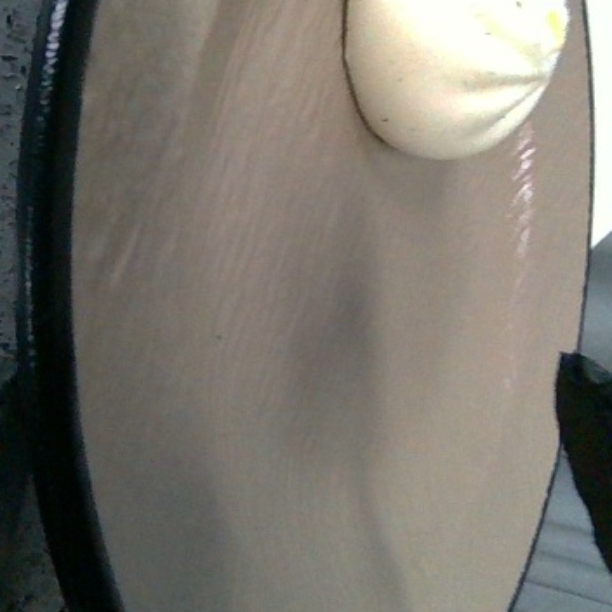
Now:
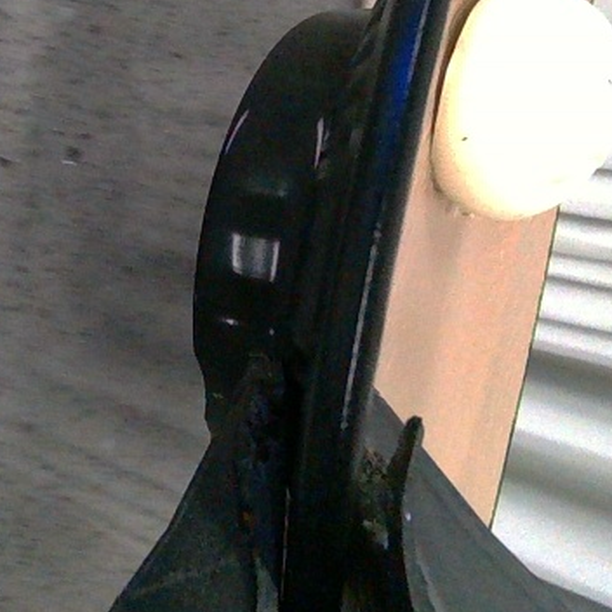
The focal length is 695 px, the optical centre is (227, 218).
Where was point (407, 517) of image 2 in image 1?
on the gripper
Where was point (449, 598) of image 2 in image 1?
on the gripper
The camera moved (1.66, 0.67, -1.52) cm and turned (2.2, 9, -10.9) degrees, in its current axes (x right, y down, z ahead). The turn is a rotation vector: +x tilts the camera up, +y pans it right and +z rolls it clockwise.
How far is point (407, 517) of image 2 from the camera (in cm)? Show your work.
Same point in image 1: it moves with the camera, so can't triangulate
Depth ~ 6.6 cm
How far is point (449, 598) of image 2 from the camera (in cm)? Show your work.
Same point in image 1: it moves with the camera, so can't triangulate
Depth ~ 5.8 cm
